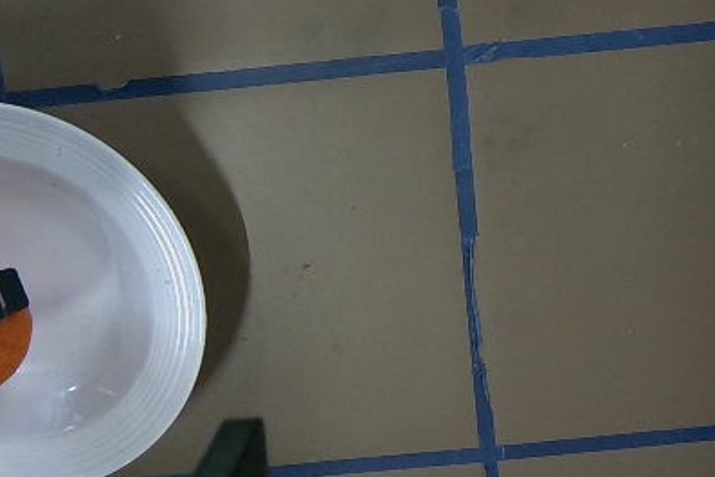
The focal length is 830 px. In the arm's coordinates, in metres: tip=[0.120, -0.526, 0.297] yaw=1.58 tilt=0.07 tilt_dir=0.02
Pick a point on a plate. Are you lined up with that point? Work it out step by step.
Plate: pixel (119, 240)
Going straight down, the gripper lands at: (476, 147)
Offset right in the picture ≈ -0.193 m
Offset up in the picture ≈ -0.044 m
Picture right, in the arm's axes = (cos(yaw), sin(yaw)) = (cos(1.58), sin(1.58)) = (-0.009, 1.000)
Picture up, in the arm's axes = (-sin(yaw), cos(yaw)) = (-1.000, -0.009)
Move = offset right * picture right + offset up * picture up = -0.193 * (-0.009, 1.000) + (-0.044) * (-1.000, -0.009) = (0.046, -0.193) m
New position = tip + move = (0.120, -0.526) + (0.046, -0.193) = (0.166, -0.719) m
Length of the move = sqrt(0.046^2 + (-0.193)^2) = 0.198 m
Lined up (within 0.02 m)? 0.198 >= 0.02, so no
